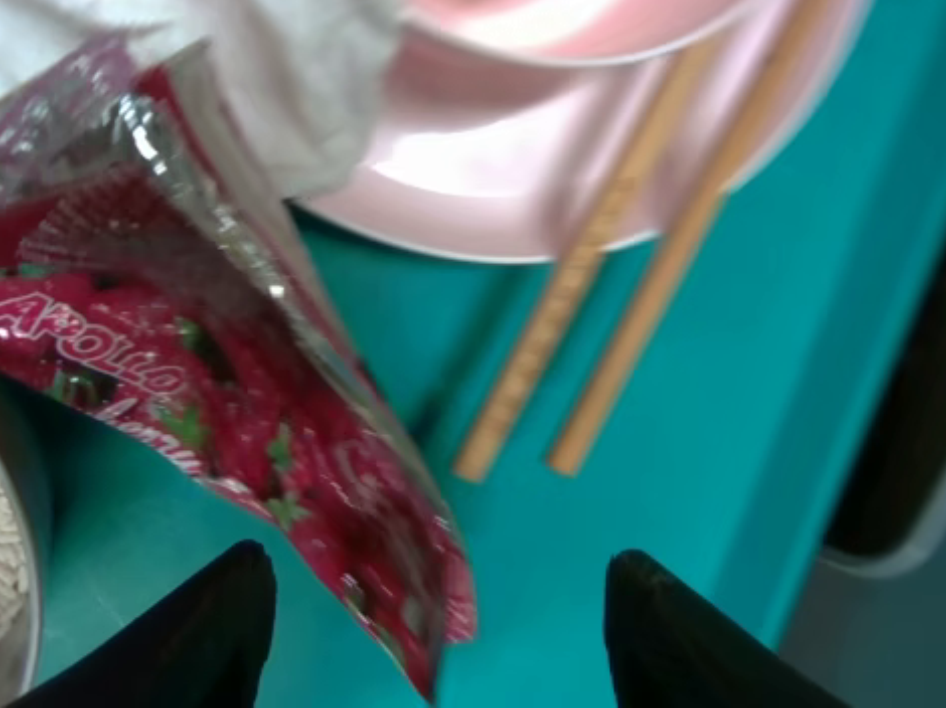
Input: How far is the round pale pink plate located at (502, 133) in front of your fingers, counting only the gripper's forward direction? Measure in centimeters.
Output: 9.0
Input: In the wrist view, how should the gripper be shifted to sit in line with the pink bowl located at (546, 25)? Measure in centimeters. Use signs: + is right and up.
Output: (2.5, 7.3)
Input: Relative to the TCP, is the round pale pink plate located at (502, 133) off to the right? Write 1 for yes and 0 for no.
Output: 1
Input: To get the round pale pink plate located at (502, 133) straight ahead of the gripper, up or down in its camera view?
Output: up
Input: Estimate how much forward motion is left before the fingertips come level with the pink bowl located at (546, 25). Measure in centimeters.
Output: 10.2
